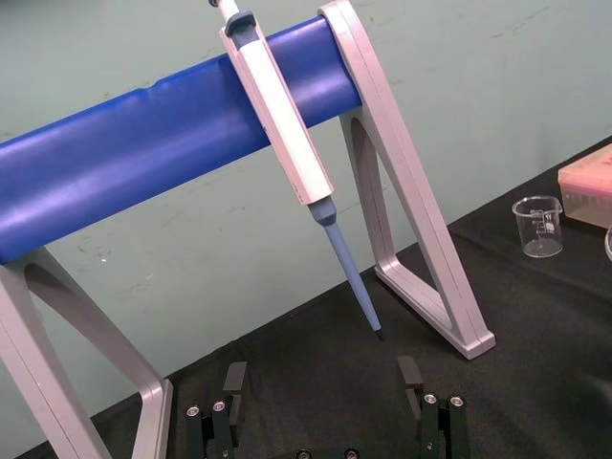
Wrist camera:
depth of the point at <553, 153> - 870 millimetres.
depth of the point at <340, 195> - 738 millimetres.
depth of the point at <21, 413> - 697 millimetres.
depth of the point at <441, 109> - 752 millimetres.
depth of the point at <155, 172> - 244 millimetres.
depth of the point at <524, 387> - 247 millimetres.
the point at <360, 70> z-depth - 251 millimetres.
